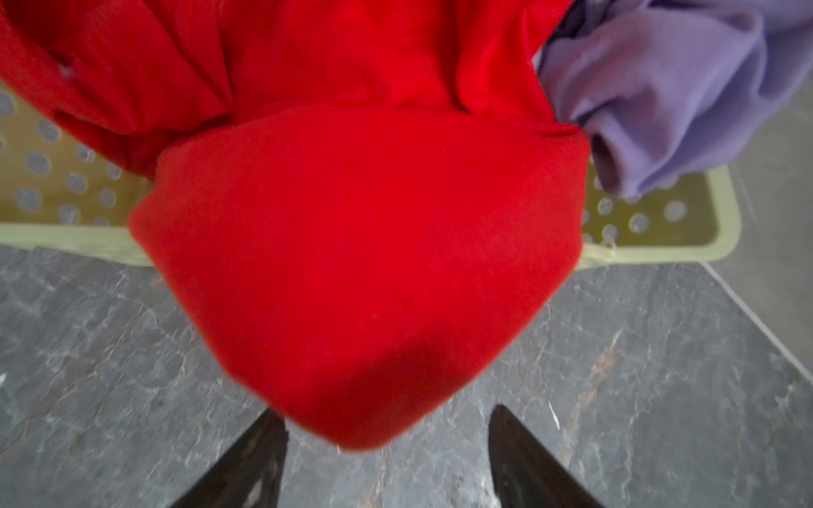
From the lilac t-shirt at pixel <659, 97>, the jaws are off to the left as seen in the photo.
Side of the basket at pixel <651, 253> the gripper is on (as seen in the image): left
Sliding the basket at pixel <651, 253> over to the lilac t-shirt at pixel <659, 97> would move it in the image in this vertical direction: up.
